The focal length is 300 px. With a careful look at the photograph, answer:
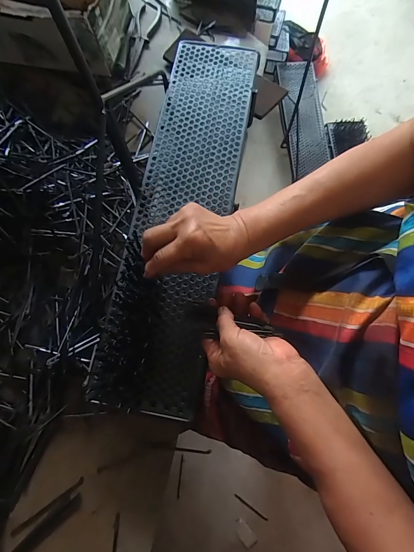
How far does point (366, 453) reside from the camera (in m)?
0.28

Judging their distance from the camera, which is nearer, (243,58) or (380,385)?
(380,385)

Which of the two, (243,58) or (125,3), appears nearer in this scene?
(243,58)

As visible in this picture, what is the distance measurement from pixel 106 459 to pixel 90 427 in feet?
0.17

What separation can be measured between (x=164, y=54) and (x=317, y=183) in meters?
0.49

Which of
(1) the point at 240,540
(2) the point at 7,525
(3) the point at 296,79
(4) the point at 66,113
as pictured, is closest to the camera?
(2) the point at 7,525

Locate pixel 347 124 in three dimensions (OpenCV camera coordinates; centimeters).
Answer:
(50.8, -54.8, 108.9)

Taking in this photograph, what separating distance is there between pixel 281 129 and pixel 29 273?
1.01 meters

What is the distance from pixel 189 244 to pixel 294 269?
16.4 cm

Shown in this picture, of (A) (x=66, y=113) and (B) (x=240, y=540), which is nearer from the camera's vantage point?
(A) (x=66, y=113)

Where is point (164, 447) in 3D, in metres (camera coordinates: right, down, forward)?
(-0.064, 0.256, 0.450)

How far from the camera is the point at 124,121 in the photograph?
59.4cm

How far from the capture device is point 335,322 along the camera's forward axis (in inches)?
13.03

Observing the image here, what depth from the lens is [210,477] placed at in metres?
0.87

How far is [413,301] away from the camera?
223 mm

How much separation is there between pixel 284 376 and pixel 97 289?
13.00 inches

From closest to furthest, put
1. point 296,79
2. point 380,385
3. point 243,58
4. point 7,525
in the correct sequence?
point 380,385
point 7,525
point 243,58
point 296,79

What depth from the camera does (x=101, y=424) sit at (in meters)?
0.45

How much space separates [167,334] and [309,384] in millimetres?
187

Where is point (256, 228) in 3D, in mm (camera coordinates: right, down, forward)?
(56, -54, 343)

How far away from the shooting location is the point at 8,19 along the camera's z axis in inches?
20.90

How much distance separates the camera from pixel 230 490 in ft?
2.84

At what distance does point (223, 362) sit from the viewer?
0.32 m
